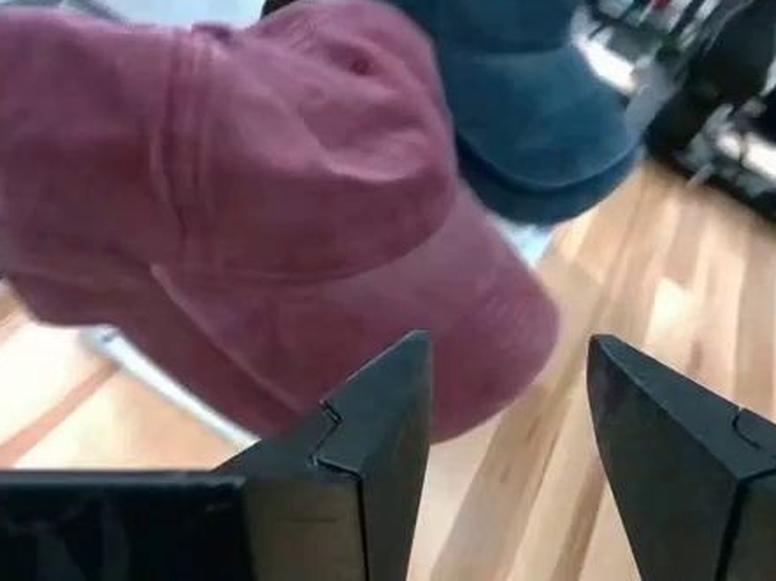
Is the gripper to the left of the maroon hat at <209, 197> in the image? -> nope
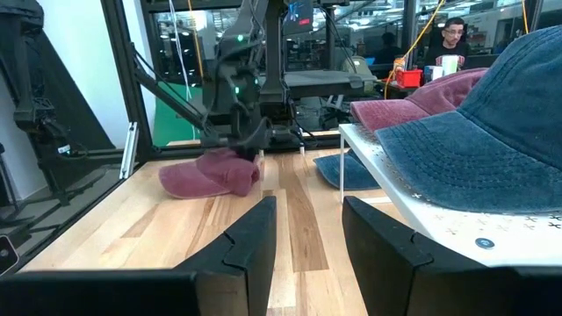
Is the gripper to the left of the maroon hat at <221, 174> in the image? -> nope
